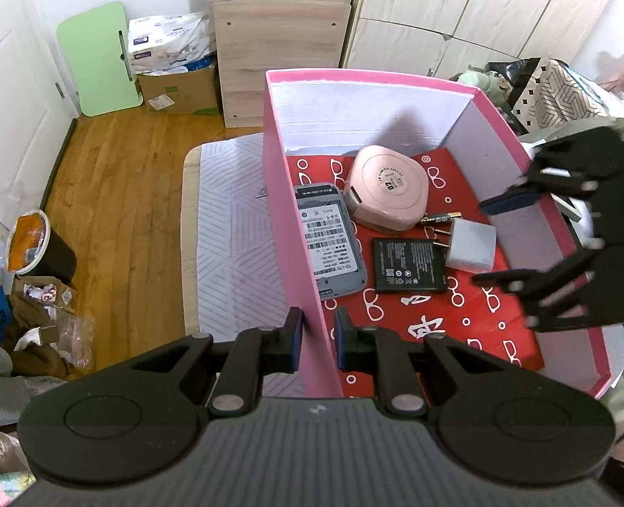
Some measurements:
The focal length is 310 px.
Would you say the surface at (411,306) sits under 10 cm away from the camera?
Answer: no
Would you say the surface at (137,117) sits under 55 cm away from the camera?
Answer: no
Would you say the surface at (396,239) sits under 20 cm away from the camera?
Answer: no
